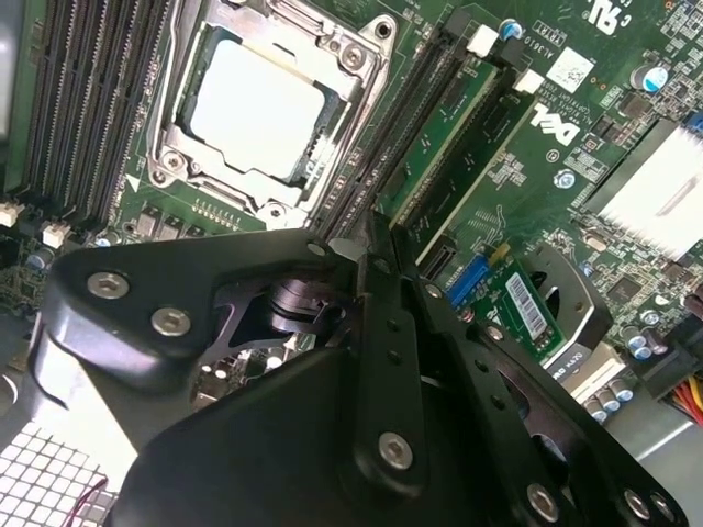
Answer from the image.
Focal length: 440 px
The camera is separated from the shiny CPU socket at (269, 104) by 0.16 metres.
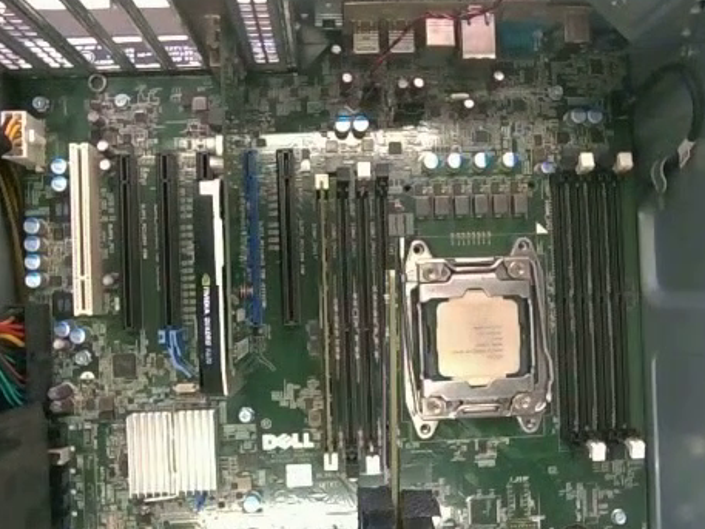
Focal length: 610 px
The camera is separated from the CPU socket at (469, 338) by 0.31 metres.
